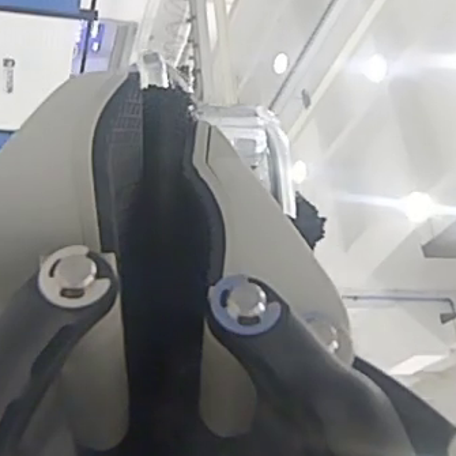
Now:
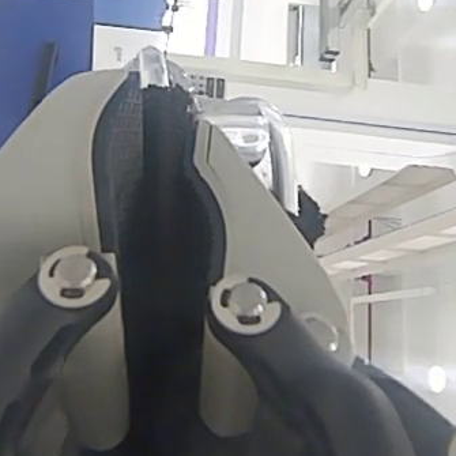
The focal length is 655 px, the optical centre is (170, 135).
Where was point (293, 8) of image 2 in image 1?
hidden
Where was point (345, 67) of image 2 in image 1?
hidden
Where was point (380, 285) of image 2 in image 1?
out of view
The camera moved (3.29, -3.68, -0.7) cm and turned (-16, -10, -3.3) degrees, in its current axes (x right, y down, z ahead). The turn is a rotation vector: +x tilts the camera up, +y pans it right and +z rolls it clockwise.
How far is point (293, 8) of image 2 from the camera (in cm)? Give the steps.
Same point in image 1: hidden, so can't triangulate
Depth ≈ 701.6 cm
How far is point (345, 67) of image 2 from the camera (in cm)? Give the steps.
Same point in image 1: hidden, so can't triangulate
Depth ≈ 638.0 cm
